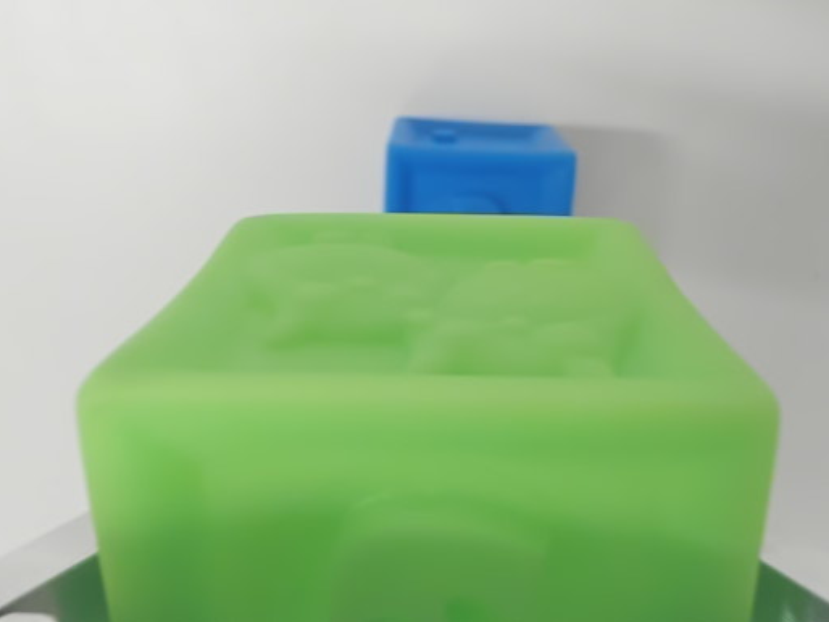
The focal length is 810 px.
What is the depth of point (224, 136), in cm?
27.7
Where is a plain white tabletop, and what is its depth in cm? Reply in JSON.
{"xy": [112, 99], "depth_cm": 27.3}
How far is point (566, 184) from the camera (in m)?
0.229
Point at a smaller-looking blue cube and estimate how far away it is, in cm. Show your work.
Position in the image: (479, 166)
Opposite edges: (386, 164), (575, 168)
Apparent size = √((575 - 386)² + (168 - 164)²) = 189 px
Physical size ≈ 5.3 cm
Depth = focal length × physical size / apparent size = 810 × 5.3 / 189 = 22.7 cm
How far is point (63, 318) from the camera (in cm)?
29.4
